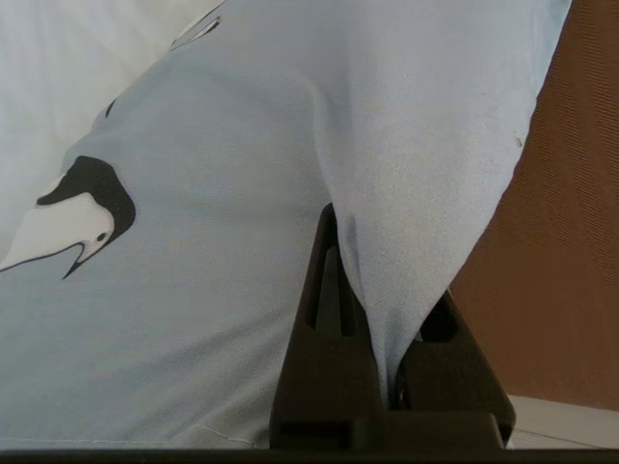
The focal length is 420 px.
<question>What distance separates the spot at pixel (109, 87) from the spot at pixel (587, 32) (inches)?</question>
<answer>18.4in.</answer>
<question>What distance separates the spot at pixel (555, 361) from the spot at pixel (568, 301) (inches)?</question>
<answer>3.2in.</answer>
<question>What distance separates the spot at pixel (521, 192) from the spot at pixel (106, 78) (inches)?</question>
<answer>17.9in.</answer>
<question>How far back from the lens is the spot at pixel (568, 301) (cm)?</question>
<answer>40.9cm.</answer>
